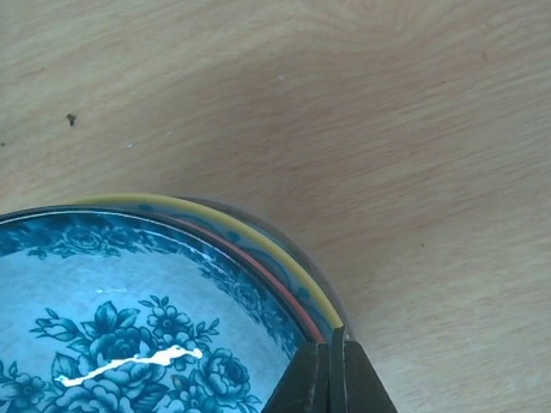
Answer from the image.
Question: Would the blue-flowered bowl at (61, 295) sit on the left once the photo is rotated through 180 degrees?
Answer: no

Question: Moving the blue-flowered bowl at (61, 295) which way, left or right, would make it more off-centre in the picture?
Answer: left

